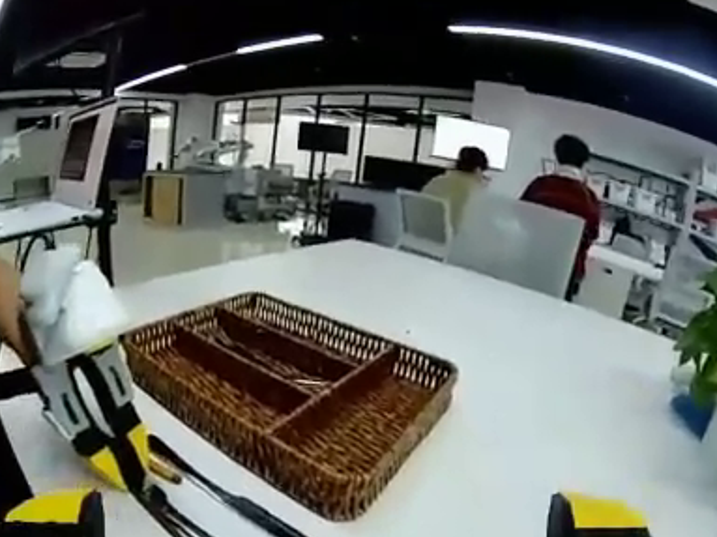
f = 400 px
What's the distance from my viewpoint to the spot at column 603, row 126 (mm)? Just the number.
3662
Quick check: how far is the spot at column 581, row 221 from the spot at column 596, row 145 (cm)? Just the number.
356.4
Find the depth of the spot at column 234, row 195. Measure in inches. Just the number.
203.3
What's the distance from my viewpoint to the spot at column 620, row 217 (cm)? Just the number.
372.6
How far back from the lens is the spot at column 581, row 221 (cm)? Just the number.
111.1
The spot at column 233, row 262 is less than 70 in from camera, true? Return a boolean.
True
